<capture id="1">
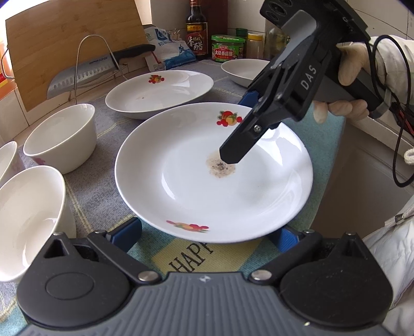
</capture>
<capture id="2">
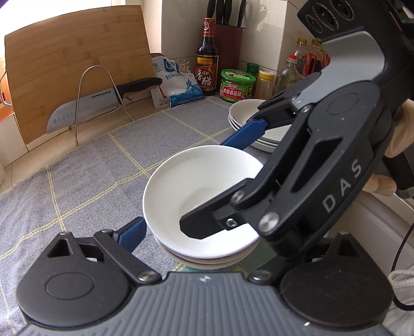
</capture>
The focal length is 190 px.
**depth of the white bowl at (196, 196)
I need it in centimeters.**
Somewhere near 19.3 cm.

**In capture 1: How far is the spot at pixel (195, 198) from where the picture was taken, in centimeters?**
Depth: 16.6 cm.

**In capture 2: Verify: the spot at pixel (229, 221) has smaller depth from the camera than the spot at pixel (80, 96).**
Yes.

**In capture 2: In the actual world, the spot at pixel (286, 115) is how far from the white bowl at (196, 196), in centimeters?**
It's about 11.5 cm.

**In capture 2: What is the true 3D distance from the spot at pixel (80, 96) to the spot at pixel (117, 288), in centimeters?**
Estimated: 39.8 cm.

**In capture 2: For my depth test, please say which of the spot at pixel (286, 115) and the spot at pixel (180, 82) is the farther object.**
The spot at pixel (180, 82) is further.

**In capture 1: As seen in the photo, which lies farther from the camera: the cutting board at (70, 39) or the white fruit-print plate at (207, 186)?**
That's the cutting board.

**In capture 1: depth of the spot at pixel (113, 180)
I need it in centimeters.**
About 18.8 cm.

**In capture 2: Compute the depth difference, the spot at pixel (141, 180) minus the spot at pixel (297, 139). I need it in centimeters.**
20.1 cm behind.

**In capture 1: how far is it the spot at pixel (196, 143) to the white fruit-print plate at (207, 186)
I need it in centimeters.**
Roughly 6.5 cm in a straight line.

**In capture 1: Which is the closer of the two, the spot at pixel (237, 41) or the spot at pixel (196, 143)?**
Pretty sure it's the spot at pixel (196, 143).

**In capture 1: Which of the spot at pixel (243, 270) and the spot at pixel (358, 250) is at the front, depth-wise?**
Going with the spot at pixel (358, 250).

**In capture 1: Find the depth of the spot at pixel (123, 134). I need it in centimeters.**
Looks like 24.5 cm.

